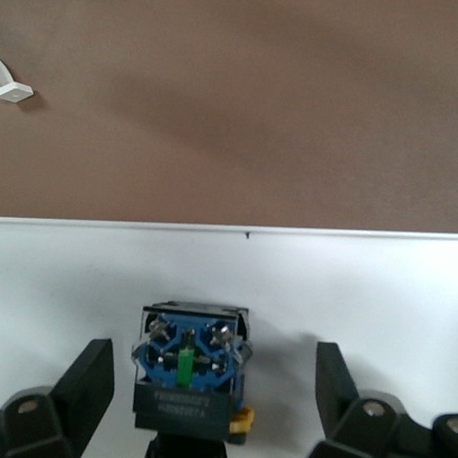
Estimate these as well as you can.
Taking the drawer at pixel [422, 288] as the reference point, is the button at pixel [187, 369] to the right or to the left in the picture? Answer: left
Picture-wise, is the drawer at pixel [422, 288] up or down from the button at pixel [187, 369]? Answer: up
